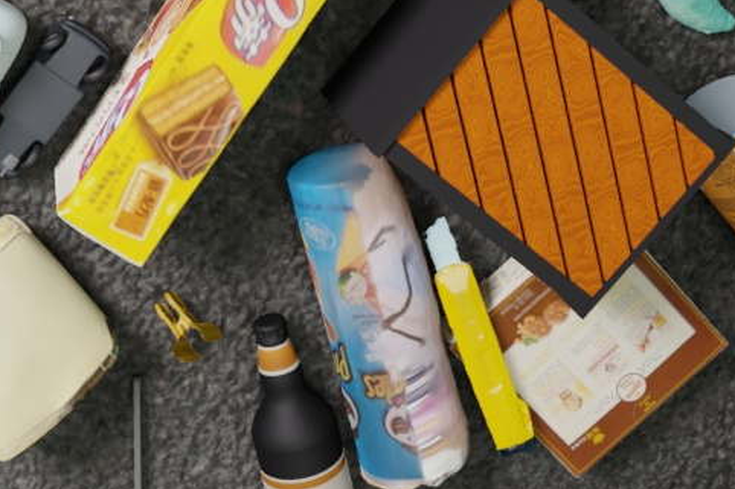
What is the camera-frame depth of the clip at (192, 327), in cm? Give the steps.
Edge pixels: (154, 304), (202, 352)
Physical size across the line of sight ~ 4.6 cm
Size in the image = sqrt((202 - 154)**2 + (352 - 304)**2) = 68 px
Focal length ~ 1400 px
Distance from the camera = focal length * physical size / size in the image = 1400 * 4.6 / 68 = 94.7 cm
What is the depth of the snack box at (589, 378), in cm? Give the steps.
Edge pixels: (503, 262), (645, 420)
Physical size across the line of sight ~ 14.7 cm
Size in the image = sqrt((645 - 503)**2 + (420 - 262)**2) = 212 px
Distance from the camera = focal length * physical size / size in the image = 1400 * 14.7 / 212 = 97.1 cm
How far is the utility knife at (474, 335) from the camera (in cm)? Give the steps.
Edge pixels: (431, 225), (519, 447)
Physical size across the line of sight ~ 15.9 cm
Size in the image = sqrt((519 - 431)**2 + (447 - 225)**2) = 239 px
Distance from the camera = focal length * physical size / size in the image = 1400 * 15.9 / 239 = 93.1 cm
